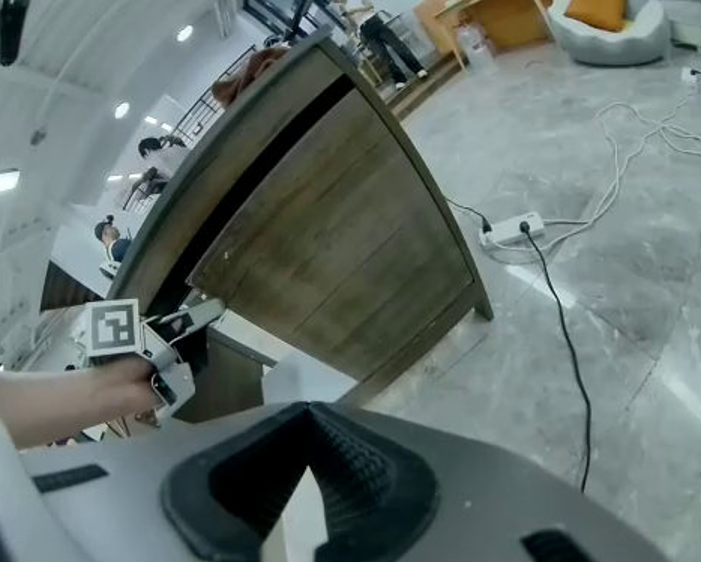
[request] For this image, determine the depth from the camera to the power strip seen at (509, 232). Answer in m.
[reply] 0.713 metres
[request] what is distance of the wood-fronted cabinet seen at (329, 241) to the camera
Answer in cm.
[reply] 33.7 centimetres
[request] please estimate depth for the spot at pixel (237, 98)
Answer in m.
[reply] 0.202 metres
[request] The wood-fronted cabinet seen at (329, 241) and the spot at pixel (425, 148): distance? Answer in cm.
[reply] 162.4 centimetres
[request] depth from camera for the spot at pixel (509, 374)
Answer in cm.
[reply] 51.4 centimetres
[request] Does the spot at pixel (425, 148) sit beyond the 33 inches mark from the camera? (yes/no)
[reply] Yes
